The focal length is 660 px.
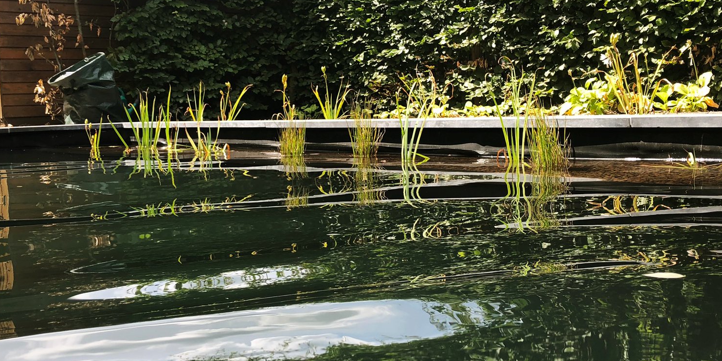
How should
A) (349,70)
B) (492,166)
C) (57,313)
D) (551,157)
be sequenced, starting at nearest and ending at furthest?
(57,313), (551,157), (492,166), (349,70)

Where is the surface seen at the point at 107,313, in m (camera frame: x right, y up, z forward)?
(-0.42, -0.22, 1.10)

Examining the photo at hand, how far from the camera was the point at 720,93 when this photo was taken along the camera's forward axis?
487cm

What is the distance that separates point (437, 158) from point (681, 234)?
8.77 feet

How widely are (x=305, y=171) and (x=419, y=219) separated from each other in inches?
67.1

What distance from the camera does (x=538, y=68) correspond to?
6.23 meters

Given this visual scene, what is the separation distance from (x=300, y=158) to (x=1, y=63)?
6.54 metres

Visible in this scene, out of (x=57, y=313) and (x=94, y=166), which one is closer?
(x=57, y=313)

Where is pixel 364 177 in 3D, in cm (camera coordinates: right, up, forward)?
(2, 2, 317)

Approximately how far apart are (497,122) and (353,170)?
0.97 metres

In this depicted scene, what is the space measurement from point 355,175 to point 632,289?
7.26 ft

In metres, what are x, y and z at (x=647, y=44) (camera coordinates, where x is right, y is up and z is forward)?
(2.29, 1.09, 5.21)

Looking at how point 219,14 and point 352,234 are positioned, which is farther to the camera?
point 219,14

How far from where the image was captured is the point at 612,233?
160cm

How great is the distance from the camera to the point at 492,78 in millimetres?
6672

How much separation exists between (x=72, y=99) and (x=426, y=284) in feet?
25.4

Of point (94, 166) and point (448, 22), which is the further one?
point (448, 22)

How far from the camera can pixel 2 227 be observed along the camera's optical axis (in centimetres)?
197

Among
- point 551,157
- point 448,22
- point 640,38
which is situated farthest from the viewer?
point 448,22

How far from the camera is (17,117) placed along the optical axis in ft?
29.6

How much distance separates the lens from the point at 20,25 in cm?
892

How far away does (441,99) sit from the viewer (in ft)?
19.8

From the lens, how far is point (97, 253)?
1581 mm
